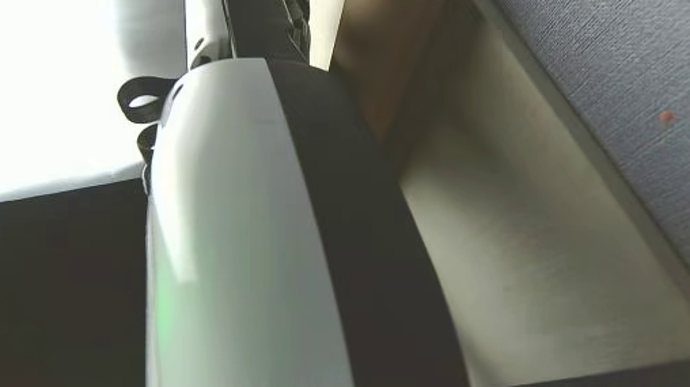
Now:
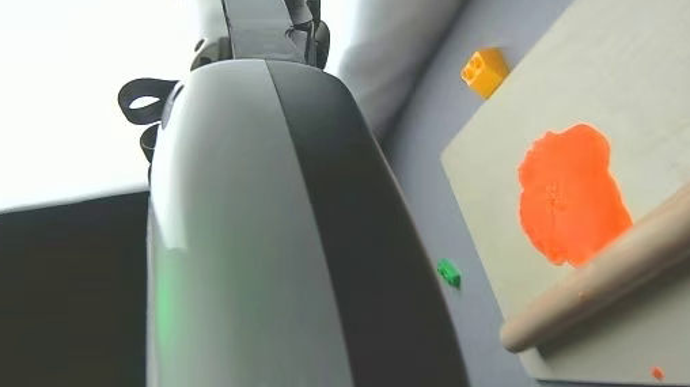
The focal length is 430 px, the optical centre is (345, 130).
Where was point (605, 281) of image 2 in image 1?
hidden
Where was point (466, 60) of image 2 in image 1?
hidden
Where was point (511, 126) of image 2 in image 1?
hidden
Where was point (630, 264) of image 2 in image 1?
hidden
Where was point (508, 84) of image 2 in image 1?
hidden
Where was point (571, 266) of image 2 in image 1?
hidden
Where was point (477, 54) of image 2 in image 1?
hidden
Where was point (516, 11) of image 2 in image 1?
out of view
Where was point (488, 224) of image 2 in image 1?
hidden
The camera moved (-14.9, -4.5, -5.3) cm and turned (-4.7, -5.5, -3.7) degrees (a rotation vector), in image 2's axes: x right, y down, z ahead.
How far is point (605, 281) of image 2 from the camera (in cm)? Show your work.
In image 1: hidden, so can't triangulate
Estimated depth ≈ 26.1 cm
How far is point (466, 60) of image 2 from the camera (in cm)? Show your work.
In image 1: hidden, so can't triangulate
Estimated depth ≈ 39.1 cm
